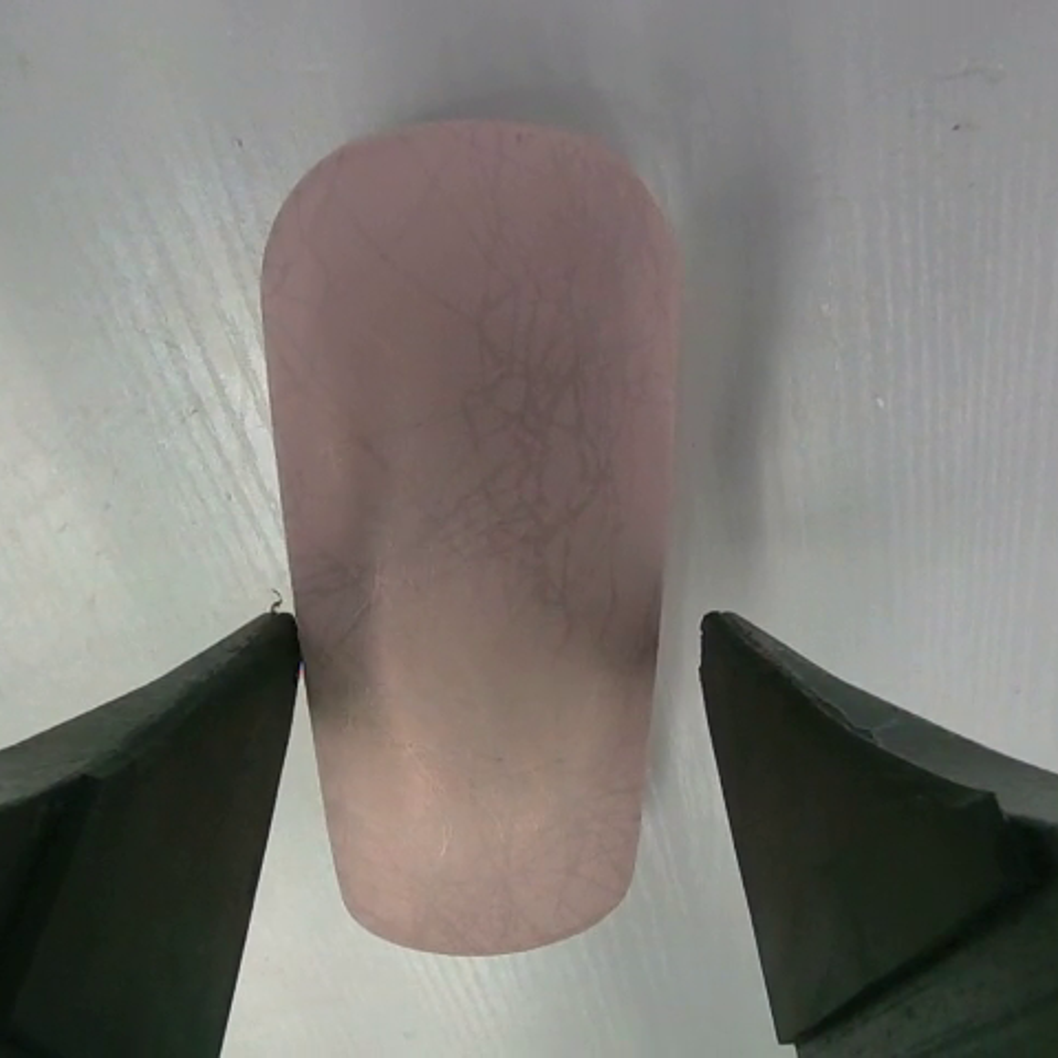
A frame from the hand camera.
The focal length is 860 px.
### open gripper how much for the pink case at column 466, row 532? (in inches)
2.4 in.

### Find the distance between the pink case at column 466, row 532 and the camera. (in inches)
5.0 in.

